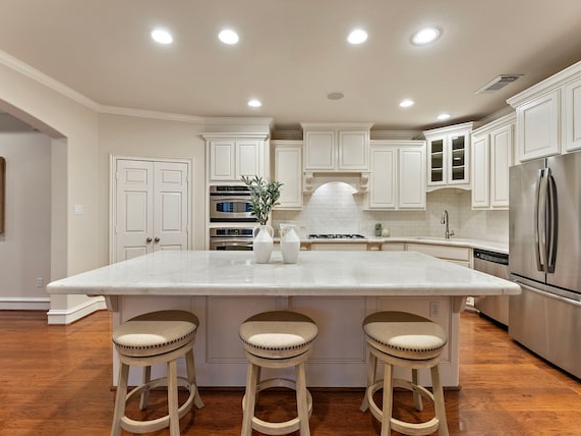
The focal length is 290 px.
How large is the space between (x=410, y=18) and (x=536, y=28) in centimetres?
100

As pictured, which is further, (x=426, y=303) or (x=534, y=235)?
(x=534, y=235)

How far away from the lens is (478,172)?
4.00m

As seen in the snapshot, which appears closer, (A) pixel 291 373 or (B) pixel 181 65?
(A) pixel 291 373

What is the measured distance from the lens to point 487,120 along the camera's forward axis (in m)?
4.25

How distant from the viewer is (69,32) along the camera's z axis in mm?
2348

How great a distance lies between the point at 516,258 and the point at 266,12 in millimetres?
3105

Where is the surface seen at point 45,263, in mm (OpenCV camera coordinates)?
(-3224, 596, 3910)

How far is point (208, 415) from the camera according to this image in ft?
6.10

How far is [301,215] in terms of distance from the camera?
16.1ft

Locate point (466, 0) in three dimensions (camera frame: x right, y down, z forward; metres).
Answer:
(1.17, -1.44, 1.92)

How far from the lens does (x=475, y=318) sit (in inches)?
144

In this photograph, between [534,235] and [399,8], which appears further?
[534,235]

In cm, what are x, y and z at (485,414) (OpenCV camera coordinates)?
(126, 126, 186)

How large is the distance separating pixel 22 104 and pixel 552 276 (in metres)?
5.16

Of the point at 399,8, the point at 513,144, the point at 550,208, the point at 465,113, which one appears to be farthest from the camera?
the point at 465,113

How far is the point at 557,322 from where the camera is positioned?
7.82 feet

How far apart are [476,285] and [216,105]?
353cm

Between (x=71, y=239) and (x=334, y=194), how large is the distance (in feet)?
12.1

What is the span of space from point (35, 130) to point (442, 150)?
18.8ft

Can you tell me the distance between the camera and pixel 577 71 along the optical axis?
2.29 meters

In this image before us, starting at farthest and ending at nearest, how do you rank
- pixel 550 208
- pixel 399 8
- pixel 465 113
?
pixel 465 113 → pixel 550 208 → pixel 399 8

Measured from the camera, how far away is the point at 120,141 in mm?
4051
